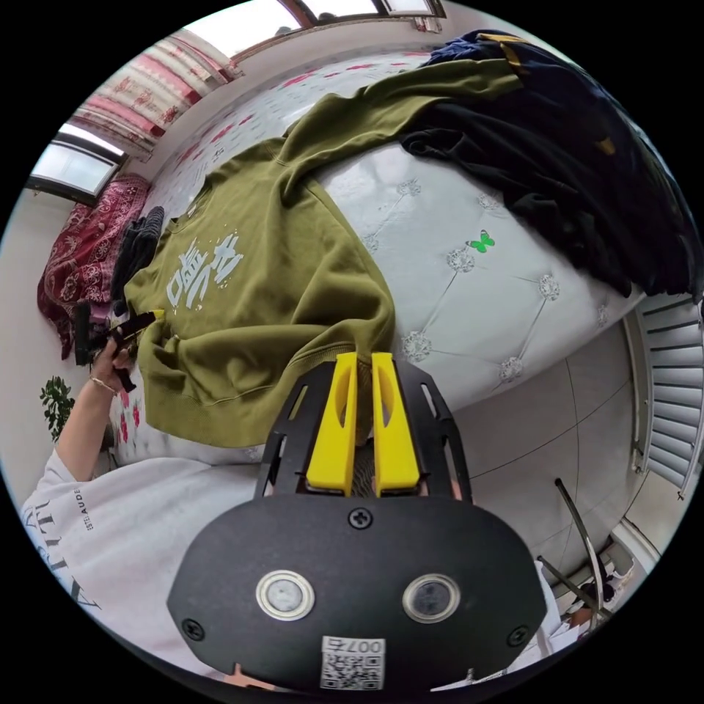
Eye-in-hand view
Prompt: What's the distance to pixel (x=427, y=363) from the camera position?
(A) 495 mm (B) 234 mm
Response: B

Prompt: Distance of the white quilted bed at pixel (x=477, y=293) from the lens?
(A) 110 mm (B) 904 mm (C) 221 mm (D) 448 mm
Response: C

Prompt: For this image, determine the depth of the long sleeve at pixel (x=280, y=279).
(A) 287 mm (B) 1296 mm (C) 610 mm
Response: A

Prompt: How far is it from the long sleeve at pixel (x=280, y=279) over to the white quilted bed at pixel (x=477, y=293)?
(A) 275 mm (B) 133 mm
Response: A

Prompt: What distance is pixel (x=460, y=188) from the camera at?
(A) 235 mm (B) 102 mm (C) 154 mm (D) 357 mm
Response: A

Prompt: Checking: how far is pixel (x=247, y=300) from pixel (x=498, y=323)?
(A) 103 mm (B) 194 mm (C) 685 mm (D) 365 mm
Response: D

